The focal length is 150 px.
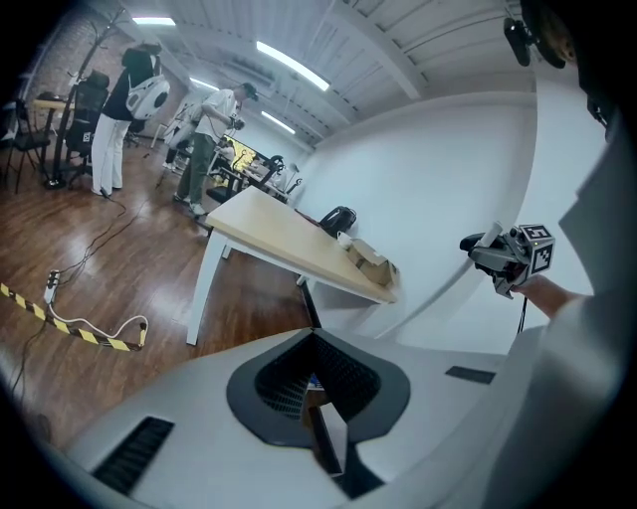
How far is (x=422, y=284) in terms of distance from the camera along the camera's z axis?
0.737 metres

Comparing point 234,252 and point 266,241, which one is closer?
point 266,241

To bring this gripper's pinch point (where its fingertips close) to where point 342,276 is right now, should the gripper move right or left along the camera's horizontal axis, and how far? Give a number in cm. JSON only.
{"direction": "right", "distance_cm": 10.7}

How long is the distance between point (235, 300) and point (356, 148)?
2659 mm

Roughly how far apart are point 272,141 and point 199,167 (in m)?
3.723

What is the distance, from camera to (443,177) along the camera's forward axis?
81.6cm

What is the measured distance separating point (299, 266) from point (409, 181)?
1.188m

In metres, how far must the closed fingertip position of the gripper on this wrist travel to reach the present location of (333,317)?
1.202

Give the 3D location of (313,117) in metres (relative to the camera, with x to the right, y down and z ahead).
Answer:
(-0.047, -3.840, 3.517)

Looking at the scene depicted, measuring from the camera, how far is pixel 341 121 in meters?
3.019

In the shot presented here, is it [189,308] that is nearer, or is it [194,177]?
[189,308]

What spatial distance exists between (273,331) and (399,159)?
1.936 meters

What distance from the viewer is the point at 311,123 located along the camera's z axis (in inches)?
142.34

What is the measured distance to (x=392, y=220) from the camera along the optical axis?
1094 mm

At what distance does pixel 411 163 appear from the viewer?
111.0 cm

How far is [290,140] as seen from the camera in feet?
13.618

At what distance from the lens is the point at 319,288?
1.504 meters

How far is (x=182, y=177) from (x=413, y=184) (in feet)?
8.491

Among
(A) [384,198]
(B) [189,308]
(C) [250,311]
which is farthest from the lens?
(A) [384,198]

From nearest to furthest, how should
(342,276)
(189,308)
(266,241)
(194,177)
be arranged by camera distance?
(266,241) < (342,276) < (189,308) < (194,177)

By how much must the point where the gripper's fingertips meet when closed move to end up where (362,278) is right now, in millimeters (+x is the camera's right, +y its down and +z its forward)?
(245, 99, 652)

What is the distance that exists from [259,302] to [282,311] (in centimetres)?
22.0

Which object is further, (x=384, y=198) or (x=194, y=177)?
(x=194, y=177)

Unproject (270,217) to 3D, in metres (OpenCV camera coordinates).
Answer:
(-0.216, -0.160, 0.705)

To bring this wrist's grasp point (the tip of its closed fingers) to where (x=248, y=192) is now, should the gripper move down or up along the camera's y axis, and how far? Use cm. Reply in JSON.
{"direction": "up", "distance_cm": 42.7}

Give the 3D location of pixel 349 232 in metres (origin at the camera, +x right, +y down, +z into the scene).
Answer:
(0.353, -0.180, 1.479)

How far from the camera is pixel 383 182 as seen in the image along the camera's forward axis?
4.393ft
